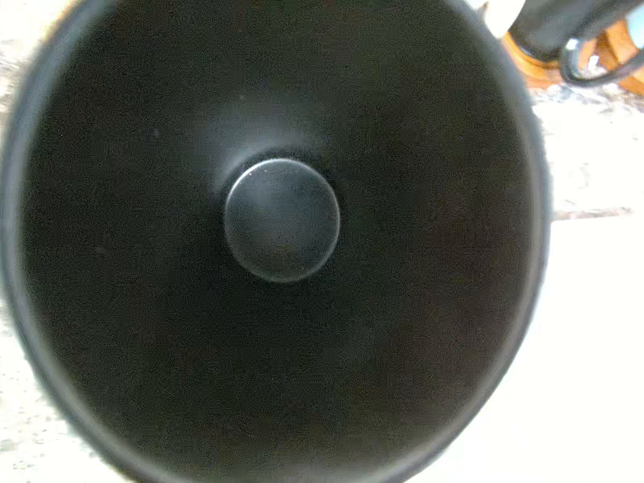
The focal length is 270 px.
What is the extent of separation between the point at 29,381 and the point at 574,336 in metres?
0.409

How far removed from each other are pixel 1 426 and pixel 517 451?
0.366m

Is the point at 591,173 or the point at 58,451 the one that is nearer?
the point at 58,451

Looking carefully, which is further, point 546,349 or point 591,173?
point 591,173

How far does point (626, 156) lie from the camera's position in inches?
10.65

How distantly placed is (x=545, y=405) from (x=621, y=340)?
0.092 meters

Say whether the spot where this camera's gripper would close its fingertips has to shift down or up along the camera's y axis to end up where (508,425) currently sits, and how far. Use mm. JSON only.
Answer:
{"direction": "down", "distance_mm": 86}

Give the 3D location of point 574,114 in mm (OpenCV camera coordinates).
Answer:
(230, -108, 262)

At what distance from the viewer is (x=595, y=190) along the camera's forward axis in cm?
26.1

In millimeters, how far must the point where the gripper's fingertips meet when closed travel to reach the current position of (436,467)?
185

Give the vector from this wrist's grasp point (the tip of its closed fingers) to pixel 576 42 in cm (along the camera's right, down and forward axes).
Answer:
(20.3, -19.5, 12.9)

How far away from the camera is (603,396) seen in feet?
0.800

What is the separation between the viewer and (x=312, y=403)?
6.3 cm

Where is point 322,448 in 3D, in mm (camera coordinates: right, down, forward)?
(0, 38, 53)

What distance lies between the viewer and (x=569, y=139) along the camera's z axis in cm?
25.9

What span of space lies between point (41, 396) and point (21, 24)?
0.773 ft

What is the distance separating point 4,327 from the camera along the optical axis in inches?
6.39

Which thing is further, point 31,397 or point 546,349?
point 546,349

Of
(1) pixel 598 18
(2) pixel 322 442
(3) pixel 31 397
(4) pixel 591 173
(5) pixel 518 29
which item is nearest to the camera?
(2) pixel 322 442

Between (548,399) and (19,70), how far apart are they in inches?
18.10

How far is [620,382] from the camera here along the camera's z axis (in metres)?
0.248

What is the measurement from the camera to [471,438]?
218 millimetres

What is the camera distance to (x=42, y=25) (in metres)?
0.177

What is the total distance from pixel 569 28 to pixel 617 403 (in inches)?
11.33

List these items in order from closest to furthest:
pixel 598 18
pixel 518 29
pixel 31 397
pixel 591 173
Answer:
pixel 31 397, pixel 598 18, pixel 518 29, pixel 591 173

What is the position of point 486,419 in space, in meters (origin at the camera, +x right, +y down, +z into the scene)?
(0.129, 0.131, 0.221)

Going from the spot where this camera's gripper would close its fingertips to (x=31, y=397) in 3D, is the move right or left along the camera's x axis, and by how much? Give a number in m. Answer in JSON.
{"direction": "left", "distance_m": 0.181}
